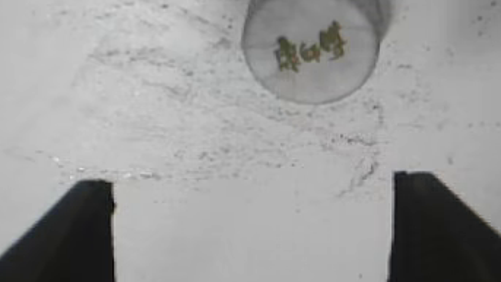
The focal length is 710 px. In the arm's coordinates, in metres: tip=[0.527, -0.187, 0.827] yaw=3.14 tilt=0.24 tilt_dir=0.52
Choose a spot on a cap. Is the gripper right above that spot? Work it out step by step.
Cap: at (310, 31)
Going straight down, the gripper lands at: (288, 103)
Gap right in the image ≈ 0.004 m
Gap up in the image ≈ 0.019 m
Image right, in the arm's axes = (cos(yaw), sin(yaw)) = (cos(3.14), sin(3.14)) = (-1.000, 0.002)
Image up, in the arm's axes = (-sin(yaw), cos(yaw)) = (-0.002, -1.000)
Move = gap right * image right + gap up * image up = 0.004 * (-1.000, 0.002) + 0.019 * (-0.002, -1.000) = (-0.004, -0.019) m
Target = tip + move = (0.527, -0.187) + (-0.004, -0.019) = (0.523, -0.206) m
Length of the move = sqrt((-0.004)^2 + (-0.019)^2) = 0.019 m
Lined up (within 0.02 m)? 0.019 < 0.02, so yes
